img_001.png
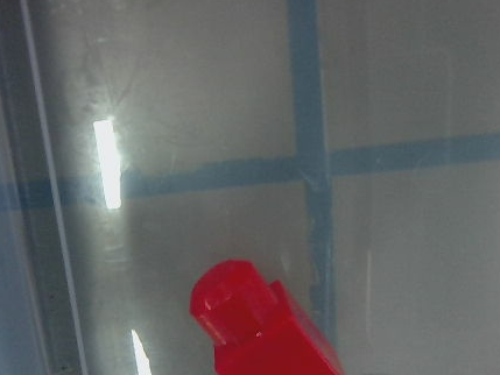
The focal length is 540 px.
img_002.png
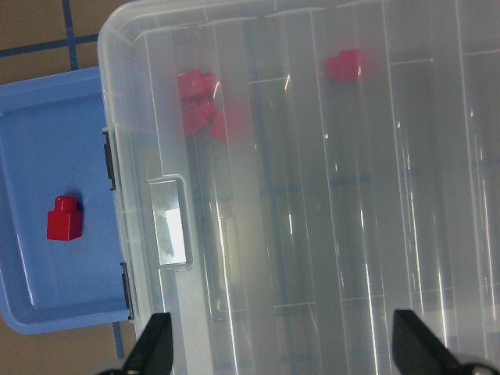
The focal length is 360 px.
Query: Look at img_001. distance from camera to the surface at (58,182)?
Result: 7.4 inches
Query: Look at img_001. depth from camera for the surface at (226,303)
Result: 7.0 inches
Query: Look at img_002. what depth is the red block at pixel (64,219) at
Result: 18.7 inches
